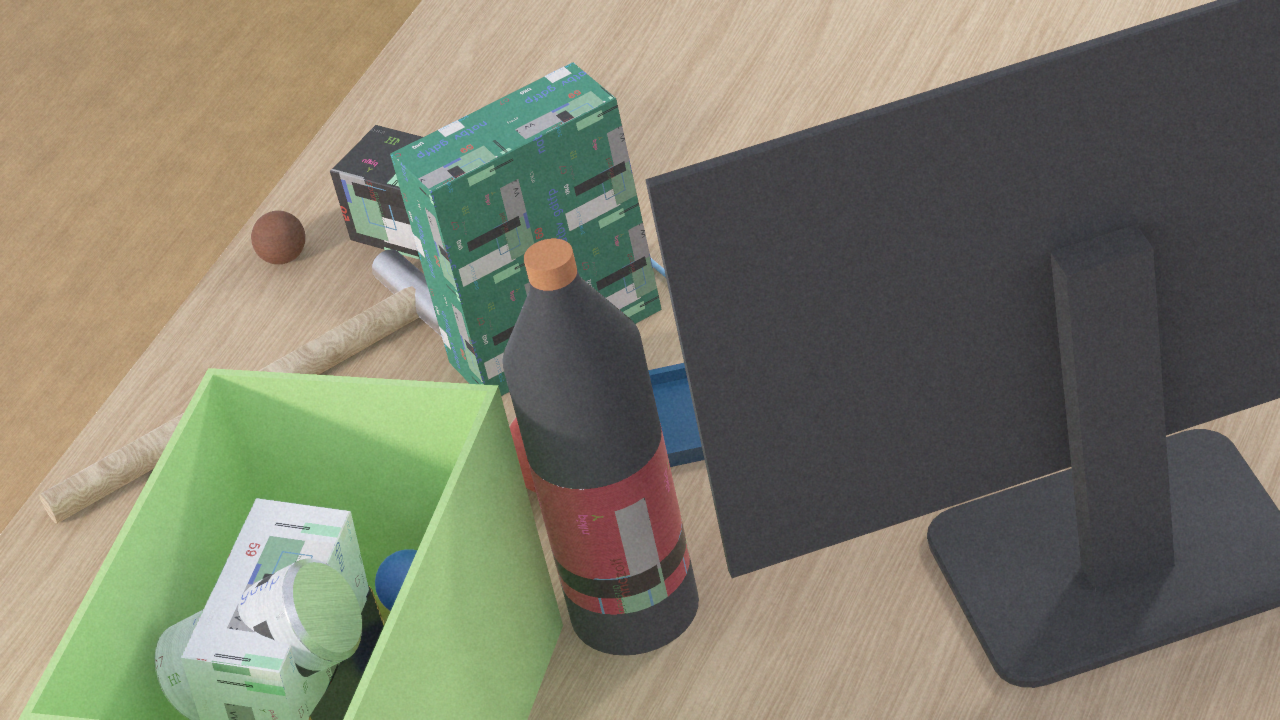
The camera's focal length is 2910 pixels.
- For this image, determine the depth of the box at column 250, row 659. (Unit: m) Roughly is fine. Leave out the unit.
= 1.7
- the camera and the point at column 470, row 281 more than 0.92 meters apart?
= yep
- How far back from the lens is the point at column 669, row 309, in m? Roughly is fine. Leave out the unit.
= 2.2
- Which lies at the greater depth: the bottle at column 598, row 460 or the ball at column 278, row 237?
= ball
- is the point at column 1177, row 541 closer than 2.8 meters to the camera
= yep
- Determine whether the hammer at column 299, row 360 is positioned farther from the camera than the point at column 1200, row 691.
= yep
